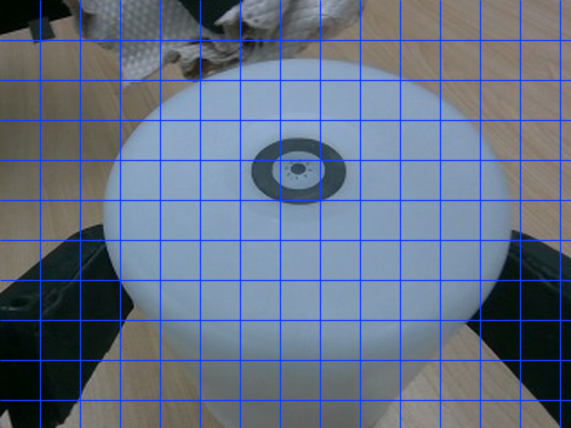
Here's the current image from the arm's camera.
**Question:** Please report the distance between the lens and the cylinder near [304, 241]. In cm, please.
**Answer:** Roughly 6.1 cm.

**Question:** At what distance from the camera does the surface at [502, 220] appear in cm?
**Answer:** Roughly 6.6 cm.

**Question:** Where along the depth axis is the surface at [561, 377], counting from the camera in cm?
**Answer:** Roughly 7.0 cm.

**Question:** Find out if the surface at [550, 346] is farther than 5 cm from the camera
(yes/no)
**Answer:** Yes.

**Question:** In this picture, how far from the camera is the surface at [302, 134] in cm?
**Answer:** Roughly 7.5 cm.

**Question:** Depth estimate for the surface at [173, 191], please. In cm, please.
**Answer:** Roughly 6.6 cm.

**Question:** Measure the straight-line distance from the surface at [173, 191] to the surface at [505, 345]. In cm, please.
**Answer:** Roughly 7.1 cm.

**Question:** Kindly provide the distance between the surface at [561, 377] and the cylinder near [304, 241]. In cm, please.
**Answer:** Roughly 5.1 cm.

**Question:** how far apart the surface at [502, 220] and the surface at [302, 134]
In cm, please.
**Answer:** Roughly 3.7 cm.

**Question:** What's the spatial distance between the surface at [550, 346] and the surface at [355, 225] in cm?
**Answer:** Roughly 4.2 cm.

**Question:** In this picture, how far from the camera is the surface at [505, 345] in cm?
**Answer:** Roughly 8.0 cm.

